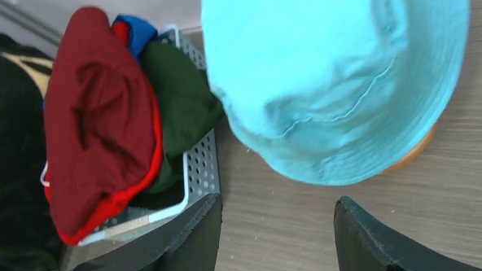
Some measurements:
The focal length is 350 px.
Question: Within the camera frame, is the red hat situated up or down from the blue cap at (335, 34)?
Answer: down

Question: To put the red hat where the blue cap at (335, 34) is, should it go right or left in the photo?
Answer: right

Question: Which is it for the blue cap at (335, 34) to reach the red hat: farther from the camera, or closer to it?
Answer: farther

